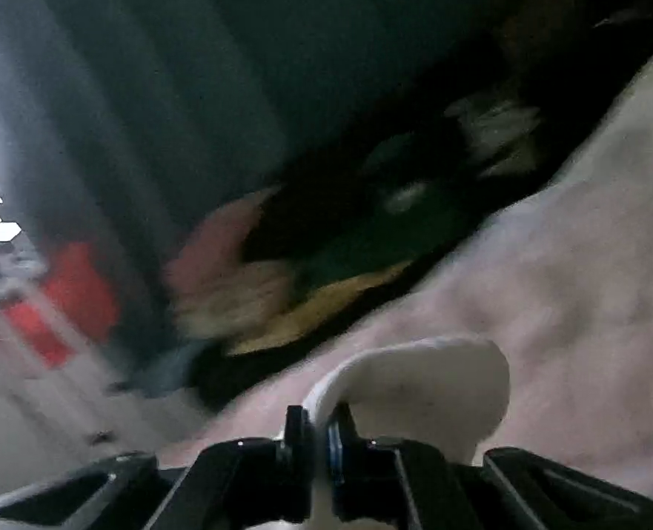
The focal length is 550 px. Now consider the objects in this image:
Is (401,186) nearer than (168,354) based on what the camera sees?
Yes

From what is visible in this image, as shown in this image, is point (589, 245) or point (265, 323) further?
point (265, 323)

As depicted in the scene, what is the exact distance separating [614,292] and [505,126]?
0.907 meters

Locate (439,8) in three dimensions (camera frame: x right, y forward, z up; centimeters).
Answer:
(33.0, 146.0, 74.9)

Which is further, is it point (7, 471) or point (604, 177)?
point (7, 471)

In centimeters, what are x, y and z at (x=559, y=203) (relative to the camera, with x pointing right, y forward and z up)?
(21.2, 47.0, 5.7)

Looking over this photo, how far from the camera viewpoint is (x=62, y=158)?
4.280 ft

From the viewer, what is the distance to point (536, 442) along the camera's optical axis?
0.314 m

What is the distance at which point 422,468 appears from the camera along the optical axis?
0.252ft

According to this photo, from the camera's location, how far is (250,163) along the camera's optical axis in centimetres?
143.8

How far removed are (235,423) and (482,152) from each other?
843 mm

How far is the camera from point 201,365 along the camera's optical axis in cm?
115.5

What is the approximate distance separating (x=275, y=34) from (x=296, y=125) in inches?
10.15

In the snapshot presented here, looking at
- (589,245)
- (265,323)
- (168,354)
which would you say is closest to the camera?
(589,245)

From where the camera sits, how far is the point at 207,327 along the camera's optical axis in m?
1.206

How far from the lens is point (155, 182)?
1.386 m

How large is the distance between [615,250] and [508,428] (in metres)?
0.172

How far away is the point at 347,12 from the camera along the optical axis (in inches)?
55.49

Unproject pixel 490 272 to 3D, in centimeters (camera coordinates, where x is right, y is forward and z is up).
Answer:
(14.1, 46.0, -0.5)

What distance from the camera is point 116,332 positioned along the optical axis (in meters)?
1.295

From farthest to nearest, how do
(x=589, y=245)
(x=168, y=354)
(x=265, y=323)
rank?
(x=168, y=354), (x=265, y=323), (x=589, y=245)

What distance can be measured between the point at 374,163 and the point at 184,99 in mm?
558

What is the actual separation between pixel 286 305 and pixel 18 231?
0.710 meters
